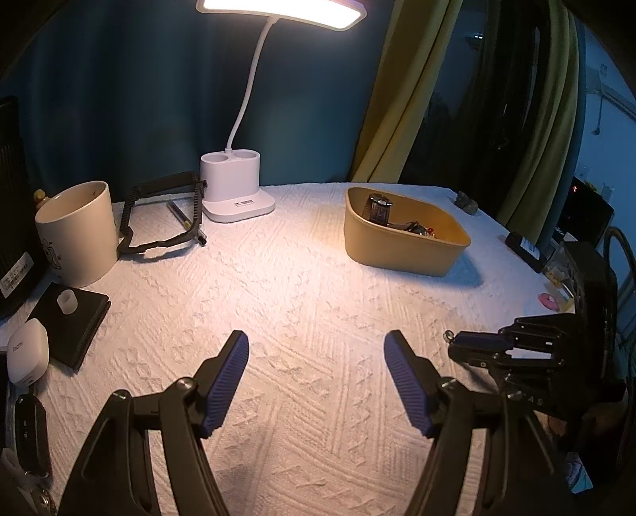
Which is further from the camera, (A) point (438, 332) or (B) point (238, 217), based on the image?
(B) point (238, 217)

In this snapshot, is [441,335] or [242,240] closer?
[441,335]

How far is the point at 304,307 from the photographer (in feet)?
0.715

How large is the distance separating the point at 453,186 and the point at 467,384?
118.3 centimetres

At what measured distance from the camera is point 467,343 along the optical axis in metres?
0.184

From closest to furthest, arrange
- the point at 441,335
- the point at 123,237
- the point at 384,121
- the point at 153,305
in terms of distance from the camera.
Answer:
the point at 153,305
the point at 441,335
the point at 123,237
the point at 384,121

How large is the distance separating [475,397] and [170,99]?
439 millimetres

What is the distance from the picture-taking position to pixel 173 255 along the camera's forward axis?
0.777ft

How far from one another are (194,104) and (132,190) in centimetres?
15.7

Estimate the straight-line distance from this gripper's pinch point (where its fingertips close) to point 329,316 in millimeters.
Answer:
86

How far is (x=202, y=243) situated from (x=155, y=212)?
0.122 m

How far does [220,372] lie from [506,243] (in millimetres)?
594

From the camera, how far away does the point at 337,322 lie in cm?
21.0

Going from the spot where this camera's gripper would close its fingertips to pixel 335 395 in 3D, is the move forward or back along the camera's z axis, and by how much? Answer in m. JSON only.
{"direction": "forward", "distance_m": 0.027}

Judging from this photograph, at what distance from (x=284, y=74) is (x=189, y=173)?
0.213m

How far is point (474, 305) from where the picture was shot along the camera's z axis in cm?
25.9

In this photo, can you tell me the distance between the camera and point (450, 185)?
1073 millimetres

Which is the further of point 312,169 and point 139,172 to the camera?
point 312,169

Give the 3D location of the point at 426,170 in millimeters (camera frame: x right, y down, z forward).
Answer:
(591, -533, 1123)

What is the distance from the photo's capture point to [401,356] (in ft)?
0.303

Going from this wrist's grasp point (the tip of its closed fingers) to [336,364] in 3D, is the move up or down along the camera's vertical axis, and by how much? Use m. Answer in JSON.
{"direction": "down", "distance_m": 0.037}

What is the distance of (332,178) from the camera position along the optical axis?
480 millimetres

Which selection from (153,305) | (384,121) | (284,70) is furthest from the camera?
(384,121)

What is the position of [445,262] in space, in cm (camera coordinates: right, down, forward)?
(16.2, -1.0, 27.2)

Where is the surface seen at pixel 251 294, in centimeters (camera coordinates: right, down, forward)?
(-5.8, 2.2, 21.8)

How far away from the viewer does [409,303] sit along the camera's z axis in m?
0.245

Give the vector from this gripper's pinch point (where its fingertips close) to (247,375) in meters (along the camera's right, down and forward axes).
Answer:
(-0.047, 0.039, 0.026)
